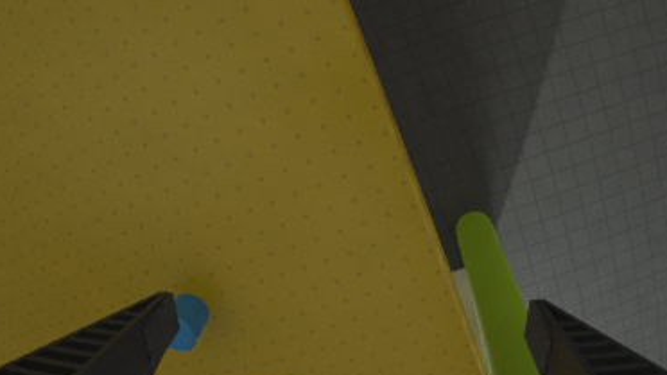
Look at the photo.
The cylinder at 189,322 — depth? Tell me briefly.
Maybe 284 millimeters.
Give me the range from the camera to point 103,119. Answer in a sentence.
I'd say 276 millimeters.
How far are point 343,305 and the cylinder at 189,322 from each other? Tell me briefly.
About 94 millimeters apart.
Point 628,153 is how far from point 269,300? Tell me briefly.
~1078 millimeters
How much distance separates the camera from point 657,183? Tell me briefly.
Estimated at 1071 millimeters.
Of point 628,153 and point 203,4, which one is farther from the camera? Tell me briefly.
Point 628,153.
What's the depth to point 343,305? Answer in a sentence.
The camera is 297 millimeters from point 343,305.
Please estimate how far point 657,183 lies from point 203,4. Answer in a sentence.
They're about 1211 millimeters apart.
